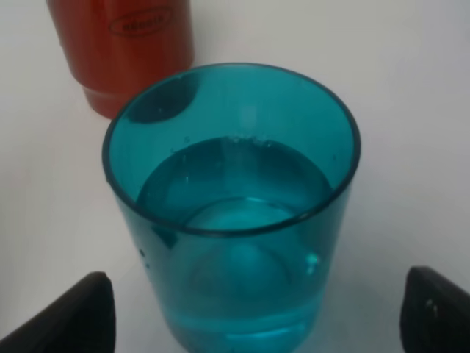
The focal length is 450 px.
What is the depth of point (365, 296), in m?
0.186
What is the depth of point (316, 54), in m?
0.320
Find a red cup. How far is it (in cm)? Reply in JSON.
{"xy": [123, 45], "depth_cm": 23.1}
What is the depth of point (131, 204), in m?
0.109
